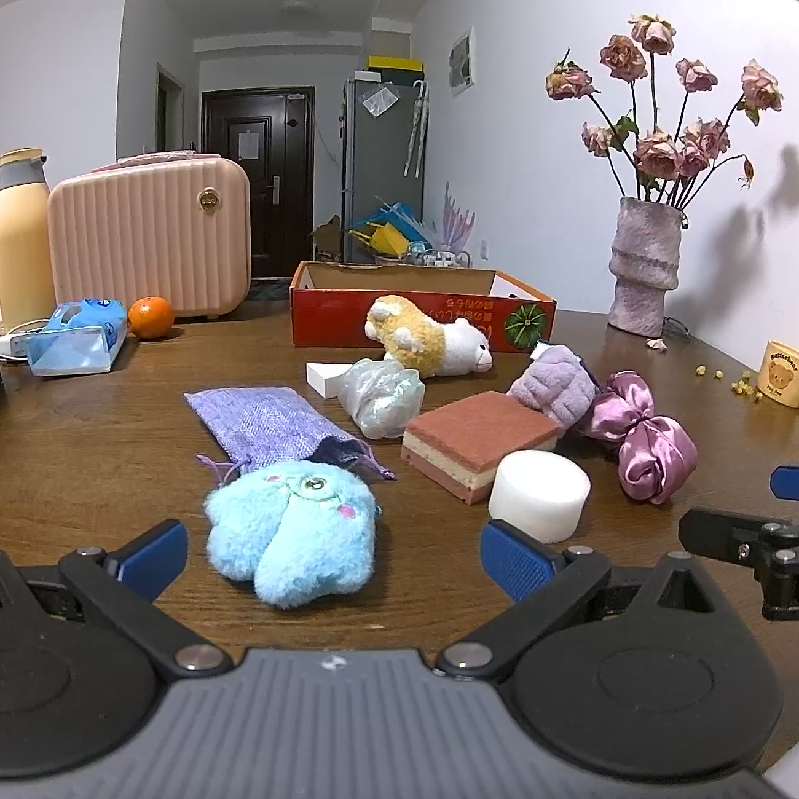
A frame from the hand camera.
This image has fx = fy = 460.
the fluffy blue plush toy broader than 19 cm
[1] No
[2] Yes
[1] No
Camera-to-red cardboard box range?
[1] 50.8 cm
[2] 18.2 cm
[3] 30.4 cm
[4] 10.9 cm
[1] 50.8 cm
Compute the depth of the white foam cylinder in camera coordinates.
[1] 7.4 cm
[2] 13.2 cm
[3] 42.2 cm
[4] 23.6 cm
[4] 23.6 cm
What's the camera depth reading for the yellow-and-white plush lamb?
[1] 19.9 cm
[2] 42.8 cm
[2] 42.8 cm
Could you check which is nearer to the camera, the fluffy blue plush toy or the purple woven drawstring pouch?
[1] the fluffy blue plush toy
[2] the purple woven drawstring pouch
[1] the fluffy blue plush toy
